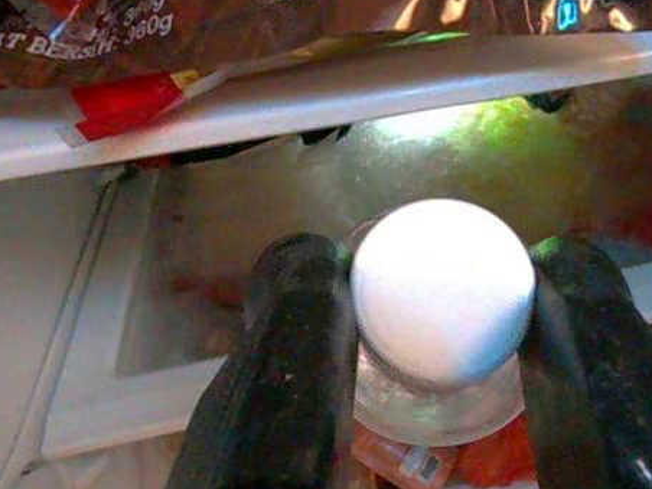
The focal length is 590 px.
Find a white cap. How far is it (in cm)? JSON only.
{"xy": [442, 273], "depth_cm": 8.7}
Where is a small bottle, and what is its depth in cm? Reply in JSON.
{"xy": [416, 469], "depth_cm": 43.0}
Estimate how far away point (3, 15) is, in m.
0.17
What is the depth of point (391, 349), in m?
0.09
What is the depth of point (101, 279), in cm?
35.9
